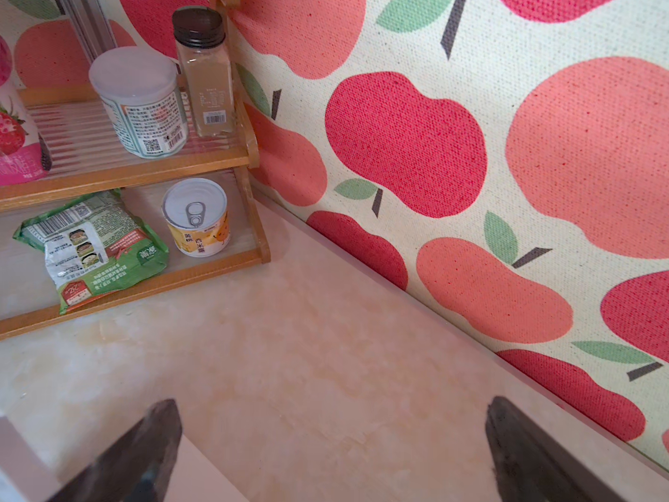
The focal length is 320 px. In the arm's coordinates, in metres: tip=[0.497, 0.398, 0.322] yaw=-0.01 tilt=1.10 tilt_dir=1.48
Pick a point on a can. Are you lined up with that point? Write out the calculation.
Can: at (194, 205)
Spot straight below the gripper: (282, 465)
Offset right in the image ≈ -0.138 m
Offset up in the image ≈ 0.245 m
Image right, in the arm's axes = (cos(yaw), sin(yaw)) = (cos(-0.01), sin(-0.01)) = (1.000, -0.010)
Image up, in the arm's axes = (-sin(yaw), cos(yaw)) = (0.010, 1.000)
Move = offset right × image right + offset up × image up = -0.138 × (1.000, -0.010) + 0.245 × (0.010, 1.000) = (-0.136, 0.246) m
Goal = tip + move = (0.497, 0.398) + (-0.136, 0.246) = (0.361, 0.644) m
Length of the move = √((-0.136)² + 0.246²) = 0.281 m
Lined up (within 0.02 m)? 0.281 ≥ 0.02, so no
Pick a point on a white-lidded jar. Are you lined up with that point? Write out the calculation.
White-lidded jar: at (131, 73)
Spot straight below the gripper: (282, 465)
Offset right in the image ≈ -0.171 m
Offset up in the image ≈ 0.256 m
Image right, in the arm's axes = (cos(yaw), sin(yaw)) = (cos(-0.01), sin(-0.01)) = (1.000, -0.010)
Image up, in the arm's axes = (-sin(yaw), cos(yaw)) = (0.010, 1.000)
Move = offset right × image right + offset up × image up = -0.171 × (1.000, -0.010) + 0.256 × (0.010, 1.000) = (-0.168, 0.258) m
Goal = tip + move = (0.497, 0.398) + (-0.168, 0.258) = (0.329, 0.656) m
Length of the move = √((-0.168)² + 0.258²) = 0.308 m
Lined up (within 0.02 m)? 0.308 ≥ 0.02, so no
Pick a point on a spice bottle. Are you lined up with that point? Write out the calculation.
Spice bottle: at (203, 55)
Spot straight below the gripper: (282, 465)
Offset right in the image ≈ -0.111 m
Offset up in the image ≈ 0.274 m
Image right, in the arm's axes = (cos(yaw), sin(yaw)) = (cos(-0.01), sin(-0.01)) = (1.000, -0.010)
Image up, in the arm's axes = (-sin(yaw), cos(yaw)) = (0.010, 1.000)
Move = offset right × image right + offset up × image up = -0.111 × (1.000, -0.010) + 0.274 × (0.010, 1.000) = (-0.108, 0.275) m
Goal = tip + move = (0.497, 0.398) + (-0.108, 0.275) = (0.389, 0.673) m
Length of the move = √((-0.108)² + 0.275²) = 0.295 m
Lined up (within 0.02 m)? 0.295 ≥ 0.02, so no
